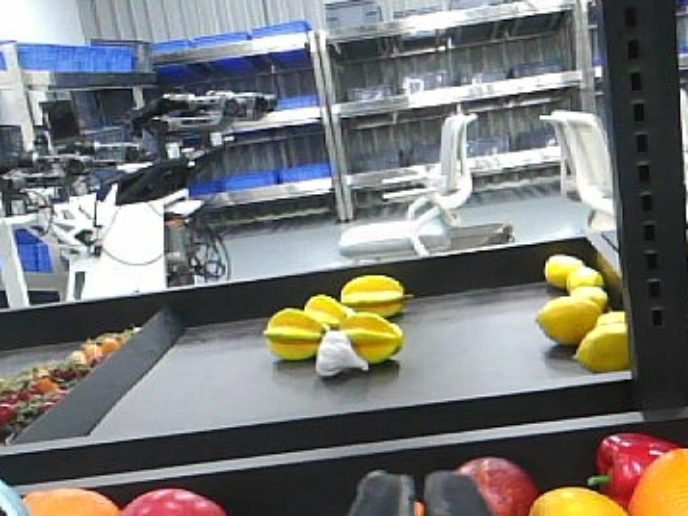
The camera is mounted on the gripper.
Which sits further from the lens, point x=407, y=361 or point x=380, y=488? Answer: point x=407, y=361
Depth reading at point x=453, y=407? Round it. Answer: 0.9 metres
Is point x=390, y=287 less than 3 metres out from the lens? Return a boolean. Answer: true
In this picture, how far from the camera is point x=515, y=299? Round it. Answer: 1.5 metres
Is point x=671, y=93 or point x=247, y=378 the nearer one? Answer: point x=671, y=93
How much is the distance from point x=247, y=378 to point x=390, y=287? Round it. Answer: 0.3 metres
